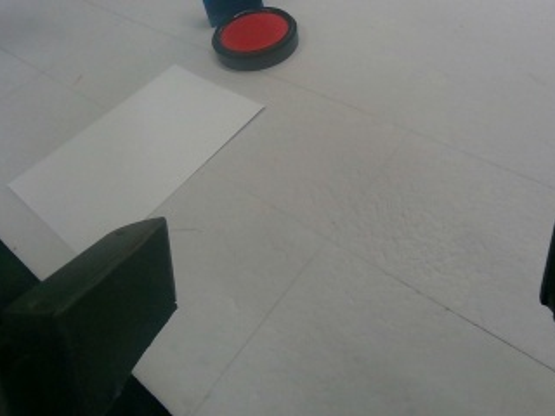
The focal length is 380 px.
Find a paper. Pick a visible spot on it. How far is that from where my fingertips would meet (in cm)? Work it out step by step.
Where the fingertips would meet: pixel (351, 229), depth ≈ 11.2 cm
Paper: pixel (104, 181), depth ≈ 24.4 cm
Forward = object depth − fingertip depth = 24.4 − 11.2 = 13.2 cm
Right of the fingertips ≈ -15.0 cm
Down from the fingertips ≈ -2.4 cm
Straight-line distance = √(forward² + right² + down²) = √(13.2² + (-15.0)² + (-2.4)²) = 20.1 cm
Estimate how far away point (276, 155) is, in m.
0.240
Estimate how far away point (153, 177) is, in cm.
24.1
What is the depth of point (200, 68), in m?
0.300
